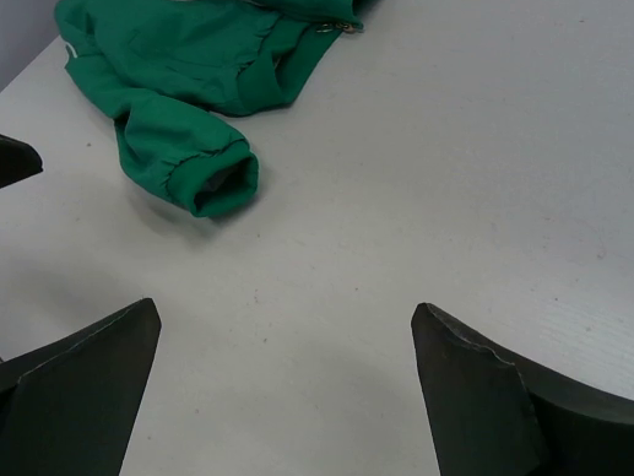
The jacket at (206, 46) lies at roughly 51.1 centimeters from the camera.
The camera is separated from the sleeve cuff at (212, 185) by 39.3 centimeters.
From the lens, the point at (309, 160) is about 40.7 centimeters away.
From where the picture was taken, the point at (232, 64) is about 47.0 centimeters away.
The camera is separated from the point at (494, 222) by 32.5 centimeters.
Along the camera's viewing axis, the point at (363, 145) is 39.7 centimeters out.
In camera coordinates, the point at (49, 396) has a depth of 8.4 centimeters.
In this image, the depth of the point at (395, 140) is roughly 38.9 centimeters.
